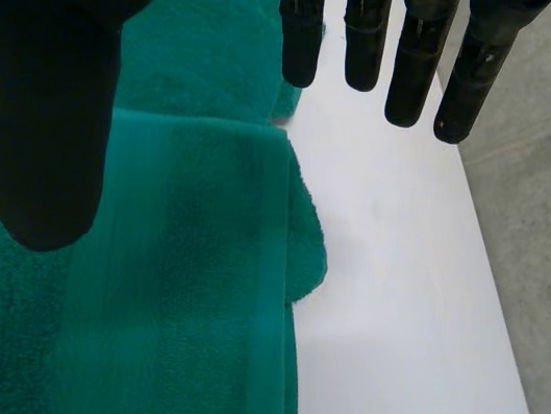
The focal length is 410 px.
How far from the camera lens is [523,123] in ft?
1.798

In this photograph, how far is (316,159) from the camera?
1.277 ft

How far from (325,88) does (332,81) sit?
0.017 m

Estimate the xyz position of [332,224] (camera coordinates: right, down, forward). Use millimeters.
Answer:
(52, 16, 372)

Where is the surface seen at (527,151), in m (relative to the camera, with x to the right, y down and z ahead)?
(0.339, -0.074, 0.539)

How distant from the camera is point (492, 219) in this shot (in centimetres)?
56.0

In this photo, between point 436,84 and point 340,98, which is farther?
point 436,84

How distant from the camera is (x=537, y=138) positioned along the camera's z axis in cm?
53.1

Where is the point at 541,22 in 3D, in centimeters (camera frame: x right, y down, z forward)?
(36.5, -25.4, 55.0)

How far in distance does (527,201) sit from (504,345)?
0.189m

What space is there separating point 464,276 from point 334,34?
0.327m

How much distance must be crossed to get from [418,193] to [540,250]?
0.184m

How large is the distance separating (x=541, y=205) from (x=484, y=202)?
0.073 m

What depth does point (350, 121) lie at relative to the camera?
1.437 feet

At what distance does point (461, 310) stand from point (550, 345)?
129 millimetres

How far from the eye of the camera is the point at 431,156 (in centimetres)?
53.7

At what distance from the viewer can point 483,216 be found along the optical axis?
0.568 meters

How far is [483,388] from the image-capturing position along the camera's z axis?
443 mm

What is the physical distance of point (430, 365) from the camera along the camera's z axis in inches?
15.68
